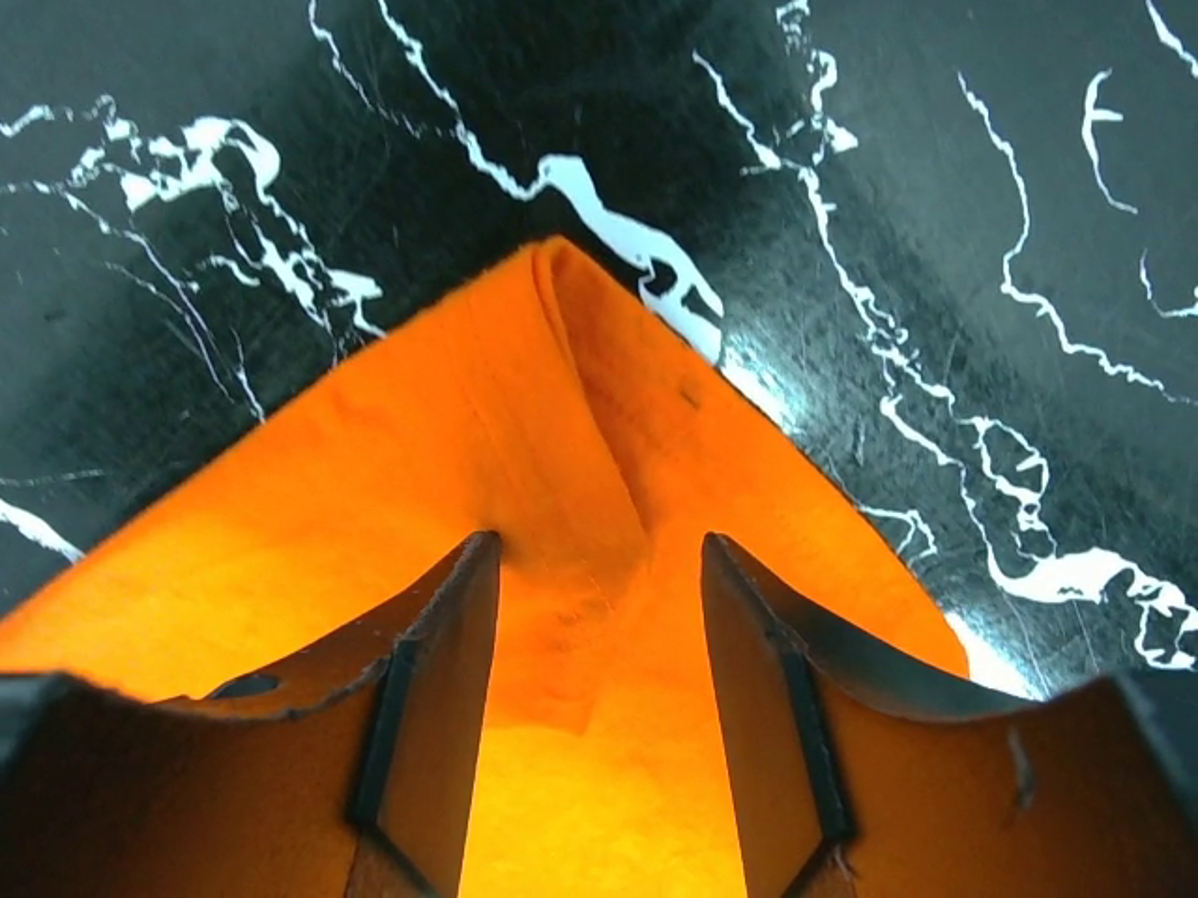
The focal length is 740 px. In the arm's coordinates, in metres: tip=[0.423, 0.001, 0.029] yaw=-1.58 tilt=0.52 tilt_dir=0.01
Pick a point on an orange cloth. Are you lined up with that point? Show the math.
Orange cloth: at (538, 412)
Where the gripper would land: (598, 535)
Gap right in the image ≈ -0.011 m
Gap up in the image ≈ 0.029 m
Image right, in the arm's axes = (cos(yaw), sin(yaw)) = (cos(-1.58), sin(-1.58)) = (-0.009, -1.000)
Image up, in the arm's axes = (-sin(yaw), cos(yaw)) = (1.000, -0.009)
Move = gap right · image right + gap up · image up = -0.011 · (-0.009, -1.000) + 0.029 · (1.000, -0.009) = (0.029, 0.011) m
Goal = tip + move = (0.423, 0.001) + (0.029, 0.011) = (0.452, 0.012) m
Distance to move = √(0.029² + 0.011²) = 0.031 m
Lined up (within 0.02 m)? 0.031 ≥ 0.02, so no
